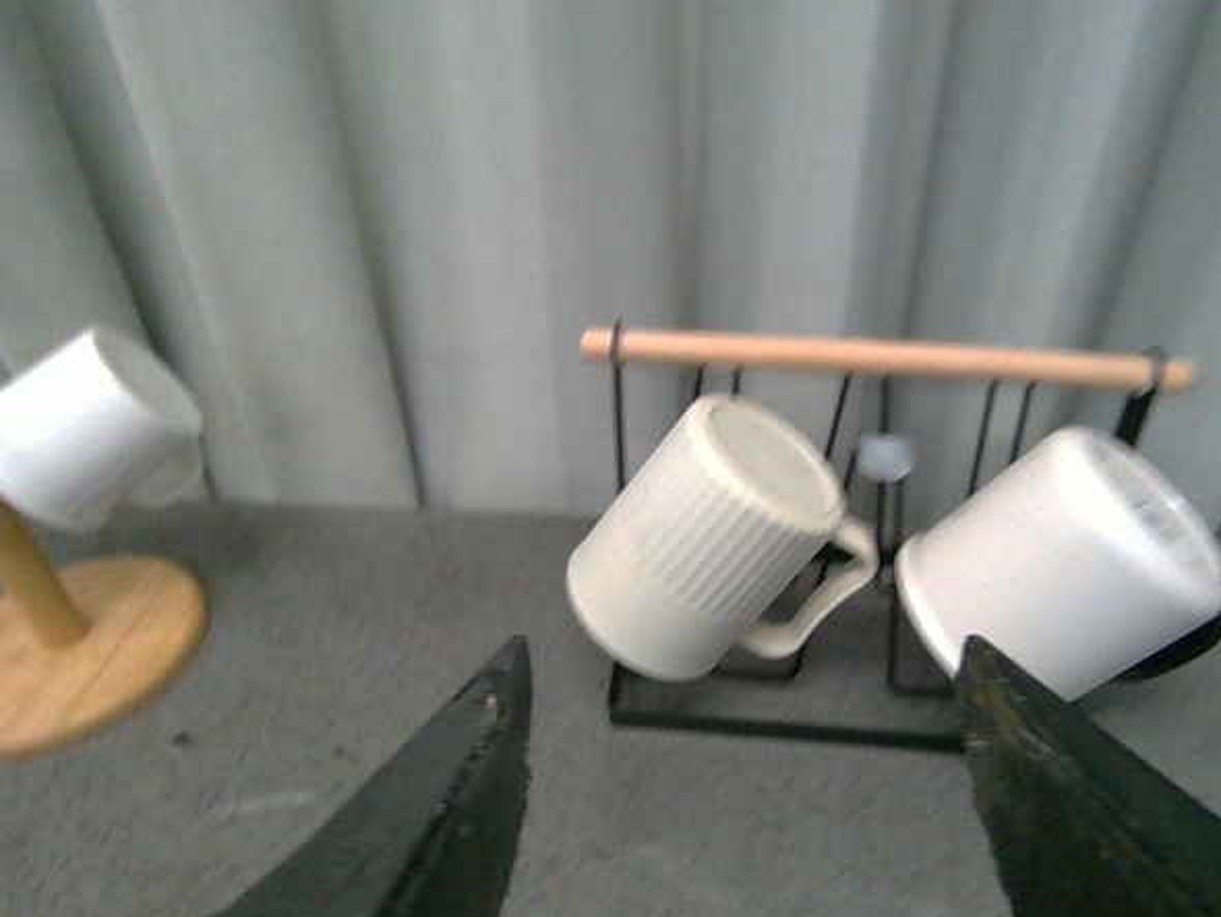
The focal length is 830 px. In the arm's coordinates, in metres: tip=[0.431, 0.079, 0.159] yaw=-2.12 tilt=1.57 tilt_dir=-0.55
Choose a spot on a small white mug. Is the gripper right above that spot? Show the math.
Small white mug: at (733, 504)
Going straight down, the gripper lands: below the picture
Gap right in the picture ≈ 0.012 m
Gap up in the picture ≈ 0.174 m
Picture right, in the arm's axes = (cos(yaw), sin(yaw)) = (cos(-2.12), sin(-2.12)) = (-0.522, -0.853)
Picture up, in the arm's axes = (-sin(yaw), cos(yaw)) = (0.853, -0.522)
Move = gap right · picture right + gap up · picture up = 0.012 · (-0.522, -0.853) + 0.174 · (0.853, -0.522) = (0.142, -0.101) m
Goal = tip + move = (0.431, 0.079) + (0.142, -0.101) = (0.573, -0.022) m
Distance to move = √(0.142² + (-0.101)²) = 0.174 m
Lined up (within 0.02 m)? 0.174 ≥ 0.02, so no
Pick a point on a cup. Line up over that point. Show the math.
Cup: at (98, 421)
Going straight down, the gripper lands: below the picture
Gap right in the picture ≈ -0.256 m
Gap up in the picture ≈ 0.241 m
Picture right, in the arm's axes = (cos(yaw), sin(yaw)) = (cos(-2.12), sin(-2.12)) = (-0.522, -0.853)
Picture up, in the arm's axes = (-sin(yaw), cos(yaw)) = (0.853, -0.522)
Move = gap right · picture right + gap up · picture up = -0.256 · (-0.522, -0.853) + 0.241 · (0.853, -0.522) = (0.339, 0.093) m
Goal = tip + move = (0.431, 0.079) + (0.339, 0.093) = (0.770, 0.172) m
Distance to move = √(0.339² + 0.093²) = 0.352 m
Lined up before moving (within 0.02 m)? 0.352 ≥ 0.02, so no
